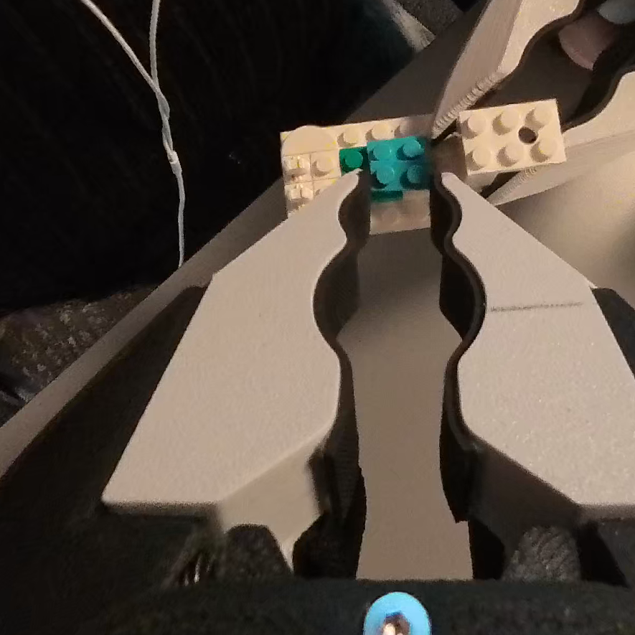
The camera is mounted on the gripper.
Which sits closer to the camera, the point at (463,63) or the point at (418,89), in this frame? Answer in a sentence.
=> The point at (463,63) is the nearer one.
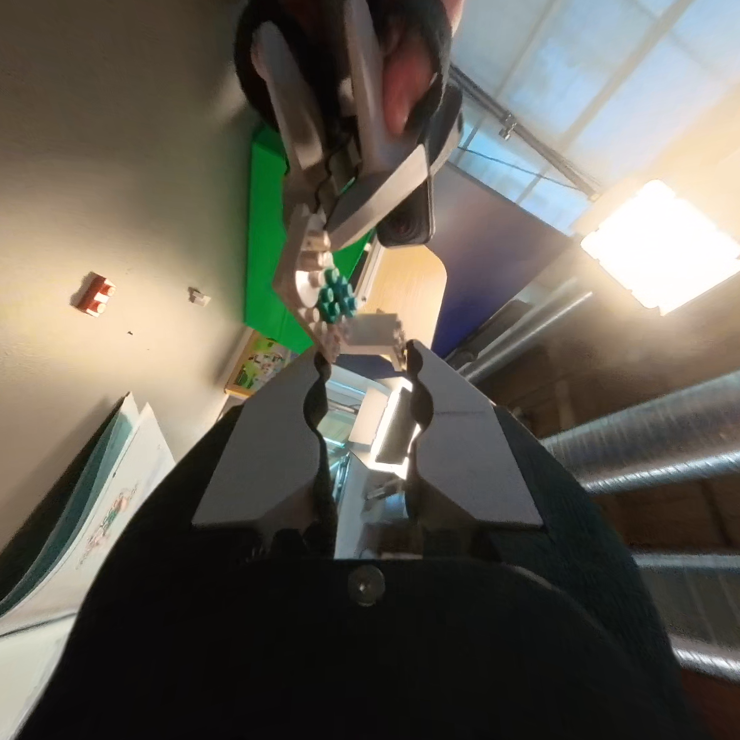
Which sits closer to the camera, the point at (739,363) or the point at (15,59), in this frame? Answer in a sentence.
=> The point at (15,59) is the nearer one.
